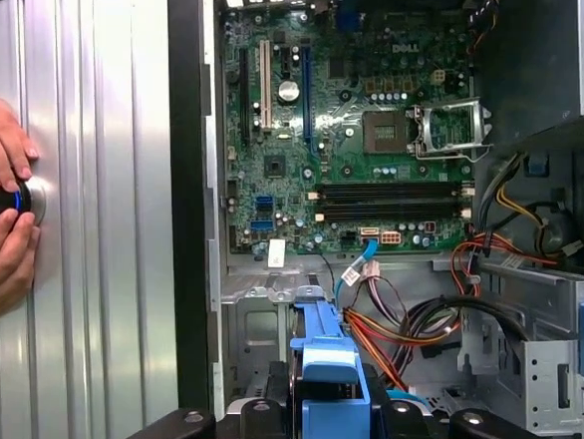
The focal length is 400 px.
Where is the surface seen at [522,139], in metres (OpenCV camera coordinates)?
(0.186, -0.065, 0.314)

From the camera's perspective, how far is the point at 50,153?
41.7 centimetres

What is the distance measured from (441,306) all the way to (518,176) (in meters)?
0.16

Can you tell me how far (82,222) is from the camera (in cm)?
41.7

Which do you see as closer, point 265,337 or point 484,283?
point 484,283

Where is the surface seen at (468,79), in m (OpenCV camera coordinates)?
(0.176, -0.139, 0.389)

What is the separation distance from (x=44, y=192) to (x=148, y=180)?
0.11m

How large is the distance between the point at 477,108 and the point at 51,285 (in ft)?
1.52

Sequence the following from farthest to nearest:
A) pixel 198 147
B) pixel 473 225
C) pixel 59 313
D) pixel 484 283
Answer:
pixel 59 313, pixel 473 225, pixel 484 283, pixel 198 147

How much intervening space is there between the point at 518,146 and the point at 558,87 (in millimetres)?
74

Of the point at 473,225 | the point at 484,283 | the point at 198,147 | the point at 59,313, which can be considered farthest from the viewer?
the point at 59,313

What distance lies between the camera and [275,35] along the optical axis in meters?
0.39

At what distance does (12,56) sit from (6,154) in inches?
4.55

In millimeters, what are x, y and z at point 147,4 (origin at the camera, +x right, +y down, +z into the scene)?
(-151, -226, 418)

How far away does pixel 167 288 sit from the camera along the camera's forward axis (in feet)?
1.36

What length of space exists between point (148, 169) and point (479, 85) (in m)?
0.34

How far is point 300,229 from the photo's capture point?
390mm

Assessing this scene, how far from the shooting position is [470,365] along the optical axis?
0.35 metres

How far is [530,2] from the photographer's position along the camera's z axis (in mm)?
299

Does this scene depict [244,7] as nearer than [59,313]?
Yes

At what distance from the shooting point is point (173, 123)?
23.9 cm

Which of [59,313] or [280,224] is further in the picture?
[59,313]

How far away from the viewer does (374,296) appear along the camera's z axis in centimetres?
37.4
